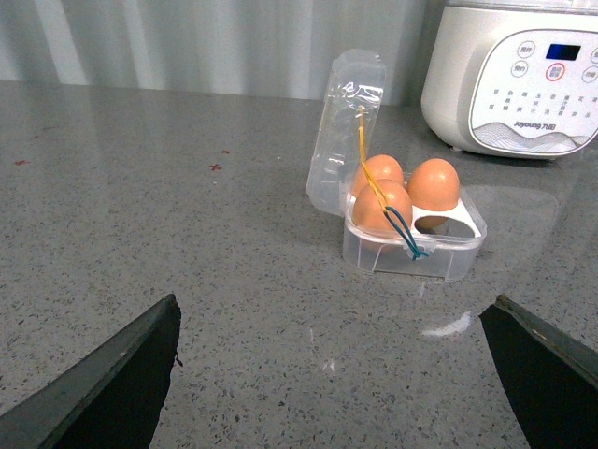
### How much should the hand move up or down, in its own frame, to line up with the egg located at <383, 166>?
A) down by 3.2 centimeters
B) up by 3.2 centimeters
A) down by 3.2 centimeters

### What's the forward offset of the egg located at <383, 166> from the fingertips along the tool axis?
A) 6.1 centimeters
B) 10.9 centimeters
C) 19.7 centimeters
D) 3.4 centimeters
C) 19.7 centimeters

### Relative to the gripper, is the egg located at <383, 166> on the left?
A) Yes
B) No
B) No

